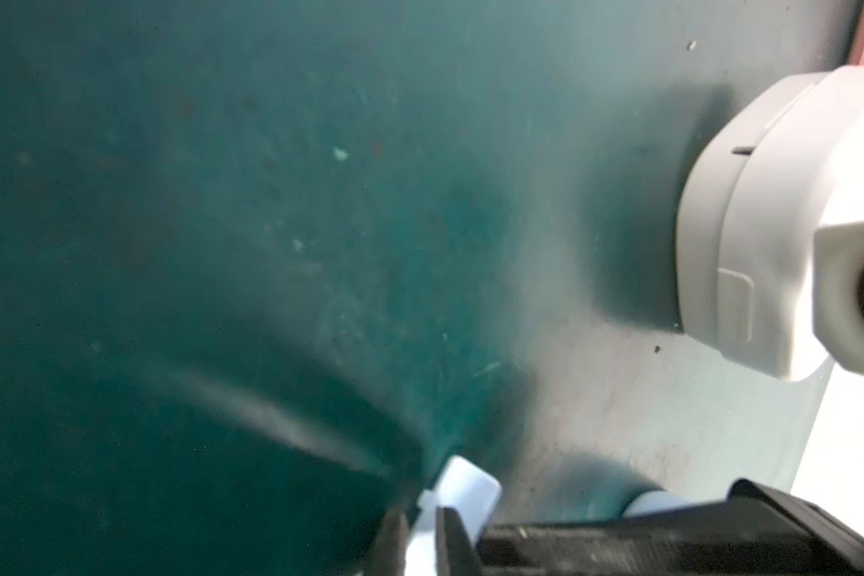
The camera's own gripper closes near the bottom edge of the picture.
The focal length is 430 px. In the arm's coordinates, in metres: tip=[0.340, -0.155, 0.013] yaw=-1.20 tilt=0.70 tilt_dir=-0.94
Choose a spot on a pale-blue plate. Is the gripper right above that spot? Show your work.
Pale-blue plate: at (466, 489)
Spot straight below the gripper: (422, 541)
Error right in the picture ~ 0.010 m
Error up in the picture ~ 0.010 m
Picture right, in the arm's axes = (cos(yaw), sin(yaw)) = (cos(-1.20), sin(-1.20)) = (0.362, -0.932)
Picture up, in the arm's axes = (-sin(yaw), cos(yaw)) = (0.932, 0.362)
Move = error right * picture right + error up * picture up = 0.010 * (0.362, -0.932) + 0.010 * (0.932, 0.362) = (0.013, -0.006) m
New position = tip + move = (0.340, -0.155) + (0.013, -0.006) = (0.353, -0.161) m
Distance to move = sqrt(0.013**2 + (-0.006)**2) = 0.014 m
Lined up (within 0.02 m)? 0.014 < 0.02, so yes
